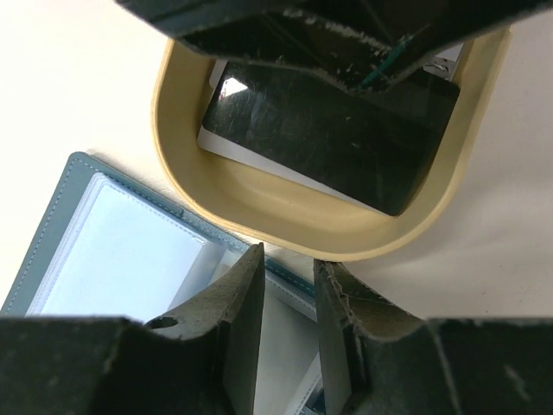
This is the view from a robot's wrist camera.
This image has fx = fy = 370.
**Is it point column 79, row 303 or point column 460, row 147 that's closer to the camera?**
point column 460, row 147

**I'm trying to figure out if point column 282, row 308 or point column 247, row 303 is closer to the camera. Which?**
point column 247, row 303

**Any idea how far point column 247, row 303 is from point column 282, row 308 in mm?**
65 millimetres

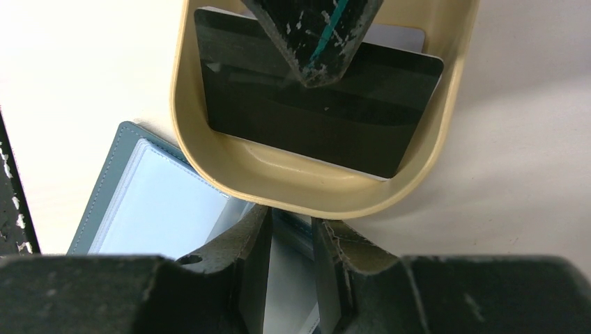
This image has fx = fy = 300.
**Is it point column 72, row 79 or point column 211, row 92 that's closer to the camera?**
point column 211, row 92

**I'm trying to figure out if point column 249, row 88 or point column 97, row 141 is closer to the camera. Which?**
point column 249, row 88

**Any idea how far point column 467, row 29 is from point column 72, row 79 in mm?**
201 millimetres

